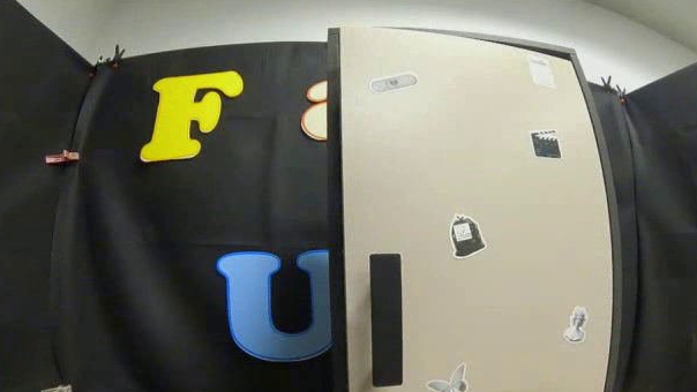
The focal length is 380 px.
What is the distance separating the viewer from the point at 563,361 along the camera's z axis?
373mm

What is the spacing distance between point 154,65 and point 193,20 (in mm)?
263

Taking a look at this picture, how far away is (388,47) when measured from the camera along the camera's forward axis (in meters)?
0.501

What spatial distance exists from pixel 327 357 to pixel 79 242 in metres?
0.743

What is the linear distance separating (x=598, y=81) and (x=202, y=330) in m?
1.606

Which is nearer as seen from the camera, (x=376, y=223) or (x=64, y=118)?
(x=376, y=223)

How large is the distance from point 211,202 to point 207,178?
0.253 feet

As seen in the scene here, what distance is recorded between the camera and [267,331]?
0.810m

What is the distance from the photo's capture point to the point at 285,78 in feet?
3.370

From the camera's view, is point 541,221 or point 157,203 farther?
point 157,203

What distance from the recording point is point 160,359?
2.521 ft

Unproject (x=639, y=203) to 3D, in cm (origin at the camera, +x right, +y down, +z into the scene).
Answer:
(103.0, -2.3, 101.9)

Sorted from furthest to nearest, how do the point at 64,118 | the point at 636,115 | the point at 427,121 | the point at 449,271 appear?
the point at 636,115, the point at 64,118, the point at 427,121, the point at 449,271

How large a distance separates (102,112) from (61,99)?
0.149 meters

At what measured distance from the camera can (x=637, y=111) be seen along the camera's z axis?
107.8cm

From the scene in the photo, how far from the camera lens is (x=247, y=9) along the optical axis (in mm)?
1125

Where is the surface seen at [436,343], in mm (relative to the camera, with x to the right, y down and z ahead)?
(102, 188, 382)

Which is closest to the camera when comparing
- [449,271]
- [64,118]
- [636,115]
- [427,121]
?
[449,271]

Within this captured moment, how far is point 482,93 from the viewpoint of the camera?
0.475m

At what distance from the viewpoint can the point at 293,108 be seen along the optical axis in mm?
995

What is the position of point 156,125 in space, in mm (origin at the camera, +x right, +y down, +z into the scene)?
(-542, -250, 942)

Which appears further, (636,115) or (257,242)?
(636,115)

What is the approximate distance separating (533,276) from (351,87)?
0.361 m
